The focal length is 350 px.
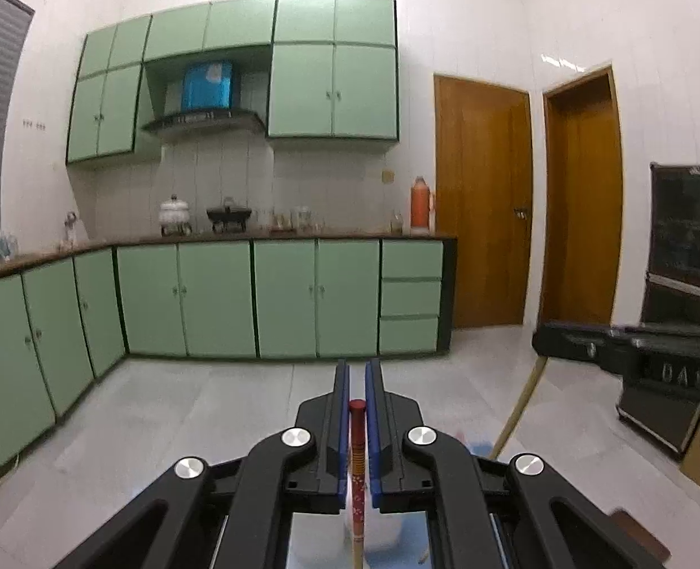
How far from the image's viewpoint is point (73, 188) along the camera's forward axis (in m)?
1.875

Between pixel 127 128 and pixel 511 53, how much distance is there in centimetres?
304.0

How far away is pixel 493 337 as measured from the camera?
2.484 metres

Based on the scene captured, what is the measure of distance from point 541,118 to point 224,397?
3.030m

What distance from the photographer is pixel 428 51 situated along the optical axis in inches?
86.85

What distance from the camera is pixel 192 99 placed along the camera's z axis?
1881mm

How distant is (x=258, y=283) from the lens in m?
1.935

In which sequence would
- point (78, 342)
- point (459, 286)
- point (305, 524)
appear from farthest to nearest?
point (459, 286) > point (78, 342) > point (305, 524)

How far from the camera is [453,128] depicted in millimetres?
2362

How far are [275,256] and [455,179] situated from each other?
4.829 ft

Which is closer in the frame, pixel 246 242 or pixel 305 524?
pixel 305 524

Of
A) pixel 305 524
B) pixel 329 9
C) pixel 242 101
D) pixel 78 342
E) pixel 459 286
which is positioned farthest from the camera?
pixel 459 286

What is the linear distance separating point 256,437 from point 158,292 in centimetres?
112.3

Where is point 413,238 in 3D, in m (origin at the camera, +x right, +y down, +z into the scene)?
(0.364, -0.263, 1.953)

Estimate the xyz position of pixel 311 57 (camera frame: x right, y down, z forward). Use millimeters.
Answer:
(-241, -1373, 1763)

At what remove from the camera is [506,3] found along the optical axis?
2.126 meters

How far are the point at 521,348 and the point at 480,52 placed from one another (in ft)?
7.797

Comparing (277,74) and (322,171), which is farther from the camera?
(322,171)

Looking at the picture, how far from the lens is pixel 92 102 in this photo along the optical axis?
165.5 cm

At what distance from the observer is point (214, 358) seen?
2.050 metres

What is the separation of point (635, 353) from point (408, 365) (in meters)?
2.030

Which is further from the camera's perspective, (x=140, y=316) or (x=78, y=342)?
(x=140, y=316)

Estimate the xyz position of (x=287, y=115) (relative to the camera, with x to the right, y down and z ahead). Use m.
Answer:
(-0.372, -0.987, 1.834)
